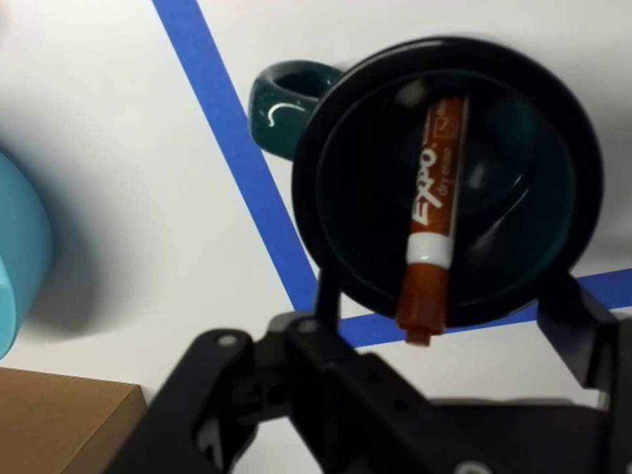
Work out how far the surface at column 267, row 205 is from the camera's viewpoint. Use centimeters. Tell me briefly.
Approximately 28.7 centimeters.
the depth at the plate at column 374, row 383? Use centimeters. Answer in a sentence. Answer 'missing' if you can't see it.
missing
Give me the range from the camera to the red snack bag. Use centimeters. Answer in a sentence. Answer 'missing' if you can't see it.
missing
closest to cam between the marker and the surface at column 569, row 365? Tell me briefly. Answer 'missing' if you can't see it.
Should be the surface at column 569, row 365.
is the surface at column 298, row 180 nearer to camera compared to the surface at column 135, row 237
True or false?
true
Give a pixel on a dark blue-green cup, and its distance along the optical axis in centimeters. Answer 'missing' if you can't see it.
column 589, row 178, 14.3 centimeters
